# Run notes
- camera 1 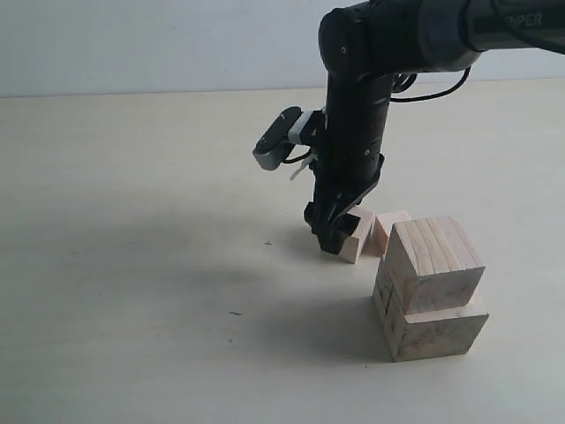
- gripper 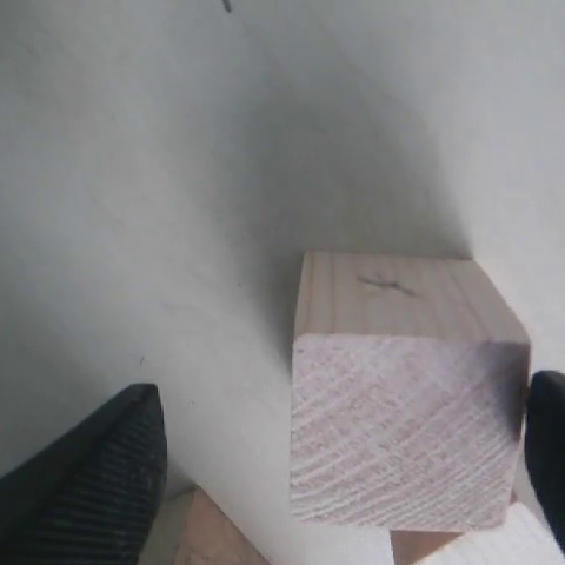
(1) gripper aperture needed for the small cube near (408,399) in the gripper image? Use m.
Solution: 0.049 m
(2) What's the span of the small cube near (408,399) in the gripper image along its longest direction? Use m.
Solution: 0.069 m
